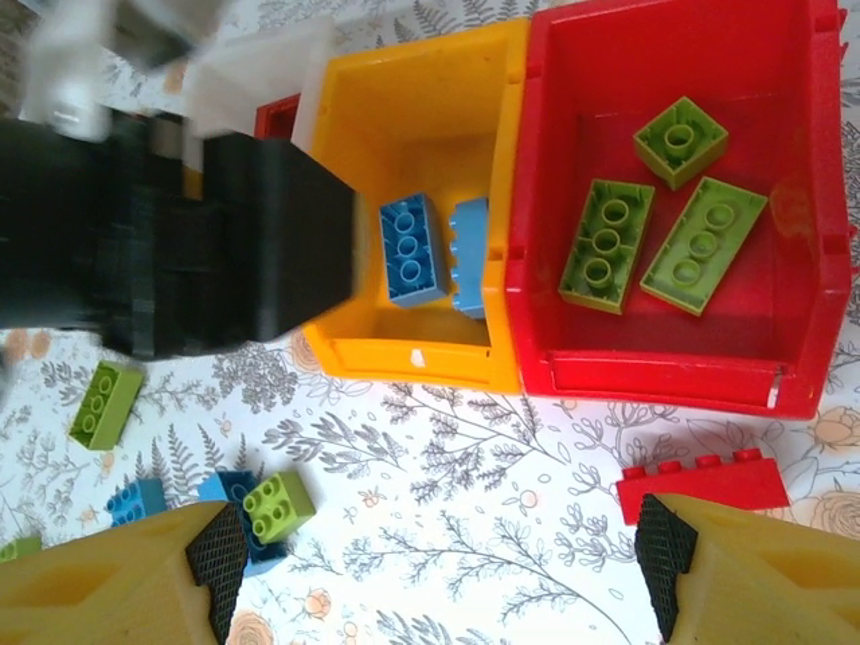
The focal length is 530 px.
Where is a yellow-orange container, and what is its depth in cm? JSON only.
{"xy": [419, 117], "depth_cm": 32.4}
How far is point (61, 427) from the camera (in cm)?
44.9
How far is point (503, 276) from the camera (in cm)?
22.6
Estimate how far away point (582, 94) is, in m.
0.286
